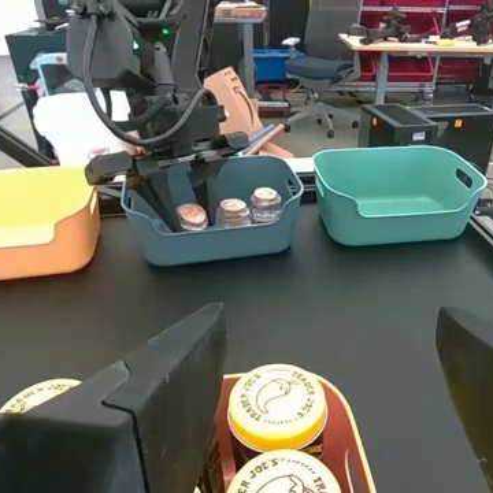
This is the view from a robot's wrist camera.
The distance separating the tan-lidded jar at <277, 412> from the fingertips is 12.2 cm.
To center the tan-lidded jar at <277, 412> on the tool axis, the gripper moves 1.8 cm left and 9.3 cm down.
